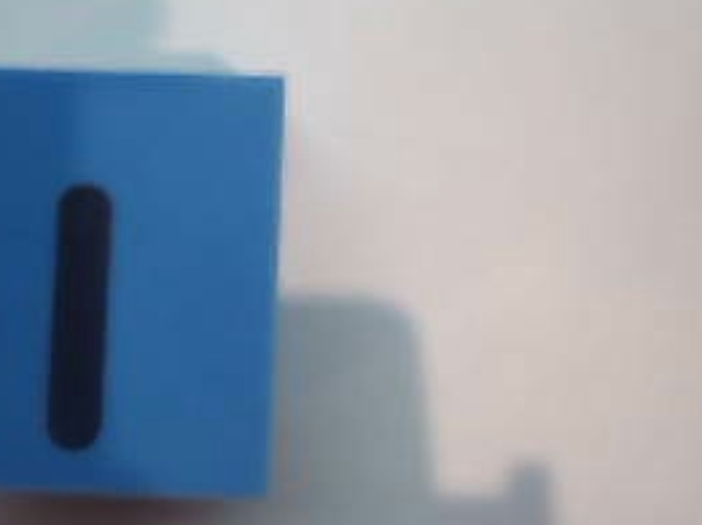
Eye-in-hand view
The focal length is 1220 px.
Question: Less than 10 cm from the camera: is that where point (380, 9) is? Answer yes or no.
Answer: No.

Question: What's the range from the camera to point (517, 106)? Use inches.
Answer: About 7.7 in from the camera.

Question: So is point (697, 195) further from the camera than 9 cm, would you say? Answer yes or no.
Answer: Yes.

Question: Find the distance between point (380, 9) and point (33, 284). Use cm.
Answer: It comes to 8.0 cm.

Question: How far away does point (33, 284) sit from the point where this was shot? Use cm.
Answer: 14.3 cm.

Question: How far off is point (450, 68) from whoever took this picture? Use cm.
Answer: I'd say 19.6 cm.

